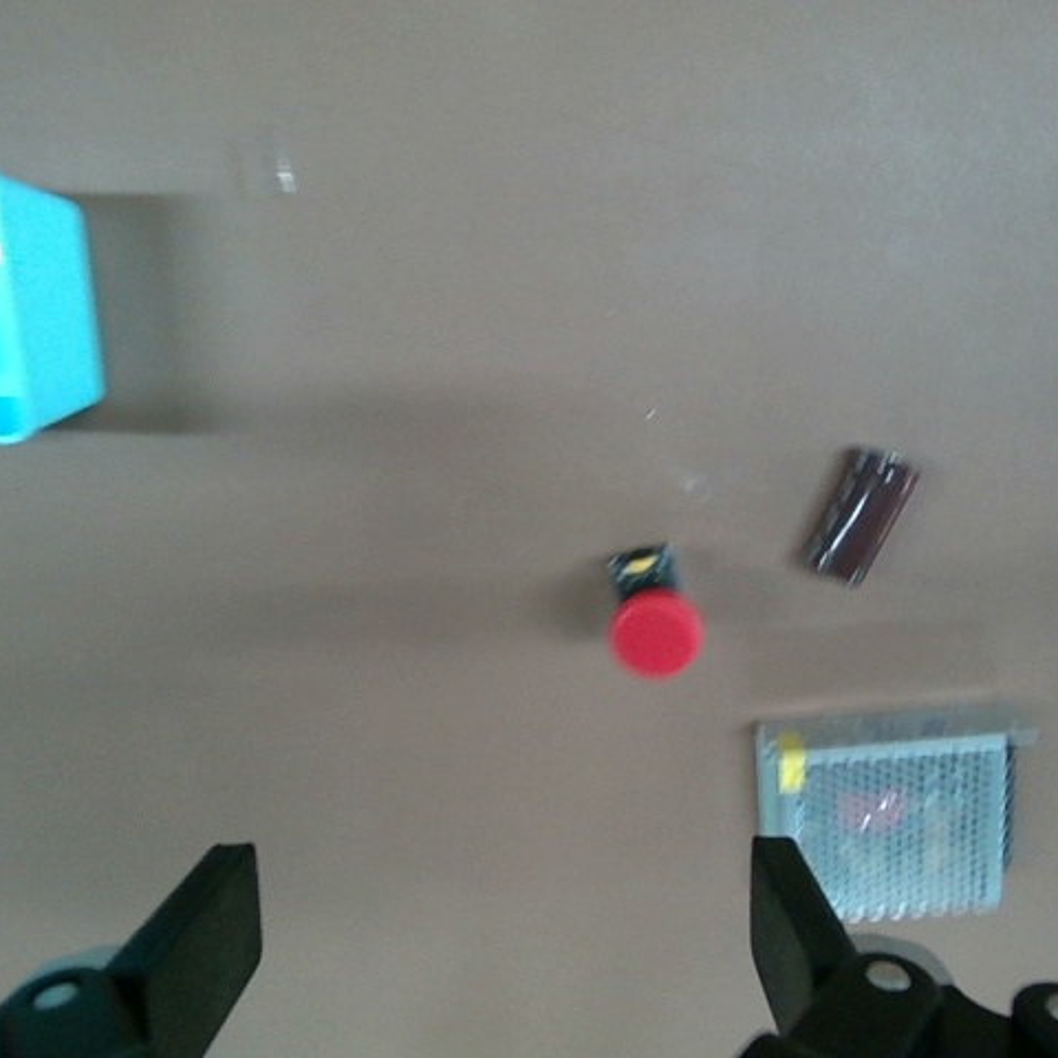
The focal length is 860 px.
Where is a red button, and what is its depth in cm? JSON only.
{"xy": [655, 633], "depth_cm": 36.2}
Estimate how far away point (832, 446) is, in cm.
40.9
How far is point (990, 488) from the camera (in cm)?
41.2
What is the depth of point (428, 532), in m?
0.429
